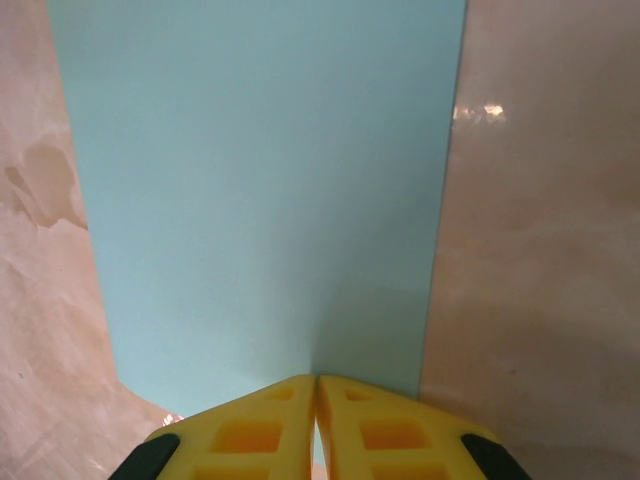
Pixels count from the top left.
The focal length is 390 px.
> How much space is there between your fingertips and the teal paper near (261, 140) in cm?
5.9 cm
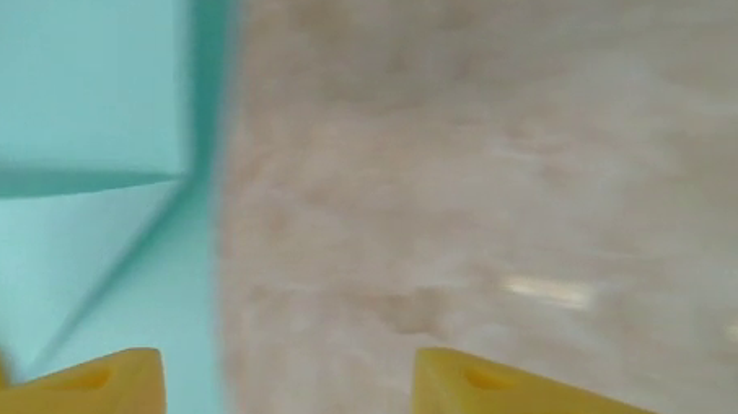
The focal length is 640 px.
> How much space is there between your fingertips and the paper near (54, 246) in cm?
9.1 cm
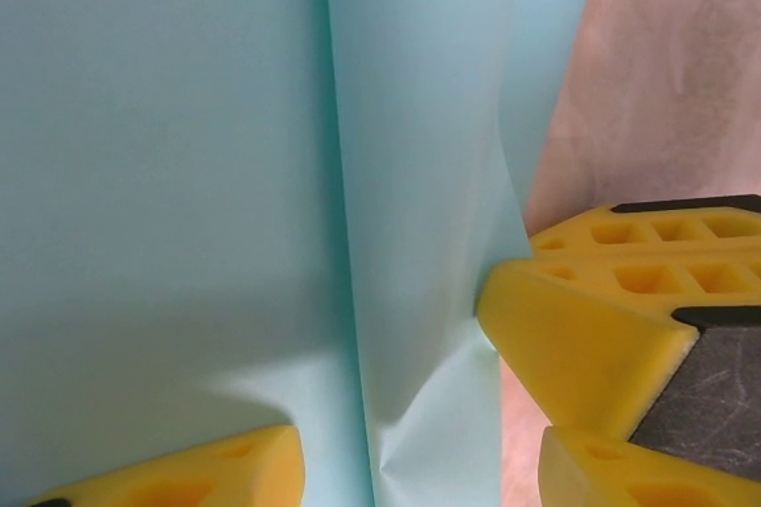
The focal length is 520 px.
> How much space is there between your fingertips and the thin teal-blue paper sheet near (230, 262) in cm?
4.8 cm
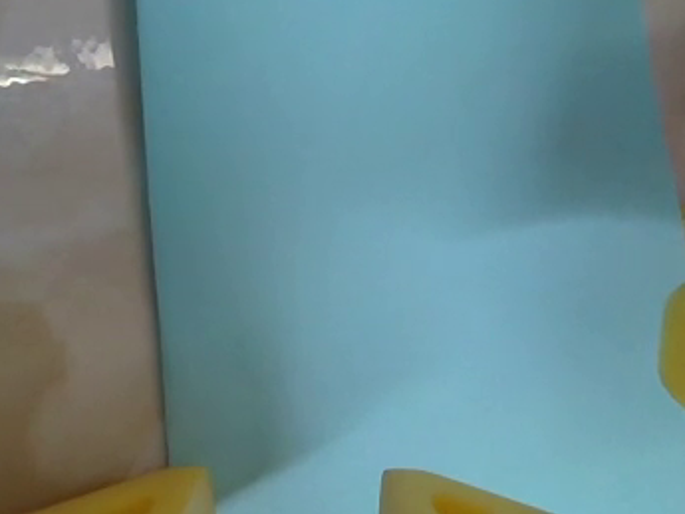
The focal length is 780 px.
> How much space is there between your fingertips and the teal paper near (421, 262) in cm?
3.7 cm
